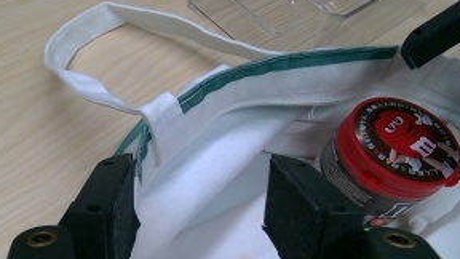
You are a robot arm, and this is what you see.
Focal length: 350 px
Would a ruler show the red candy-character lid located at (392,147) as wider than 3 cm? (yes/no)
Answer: Yes
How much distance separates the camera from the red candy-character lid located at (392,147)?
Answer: Roughly 190 mm
